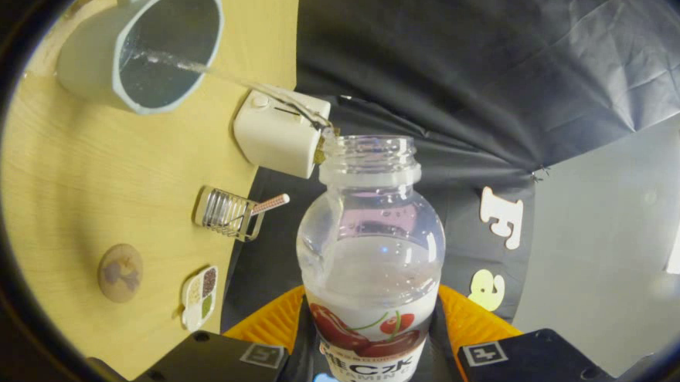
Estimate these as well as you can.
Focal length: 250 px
**Question:** Of the two, the point at x=428, y=14 and the point at x=244, y=24, which is closest to the camera?
**Answer:** point at x=244, y=24

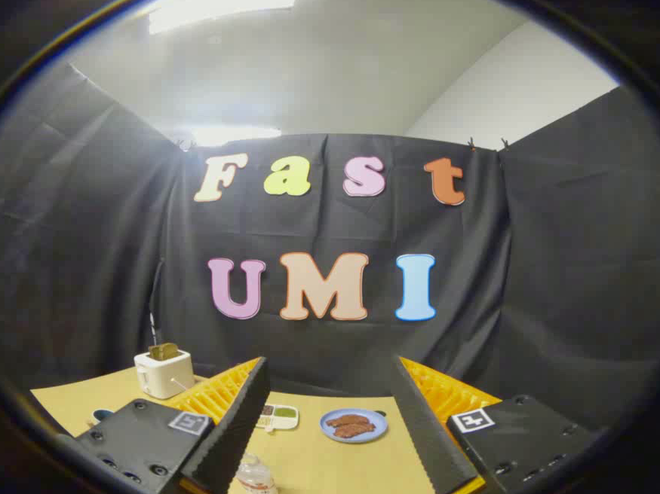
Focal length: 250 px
**Question:** Of the two, the point at x=207, y=410 and the point at x=388, y=272, which is closest to the camera?
**Answer:** point at x=207, y=410

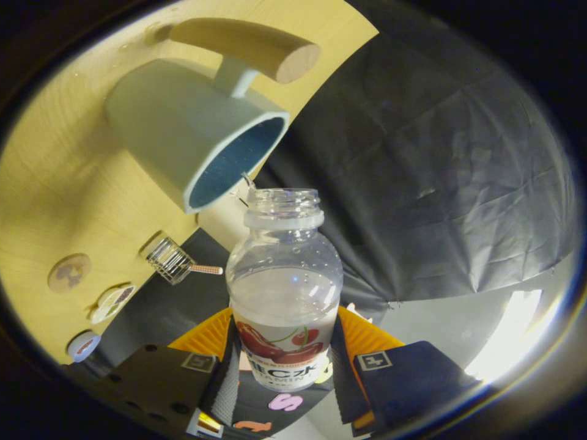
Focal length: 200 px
**Question:** Of the two, the point at x=349, y=329 and the point at x=199, y=96, which is closest to the camera?
**Answer:** point at x=199, y=96

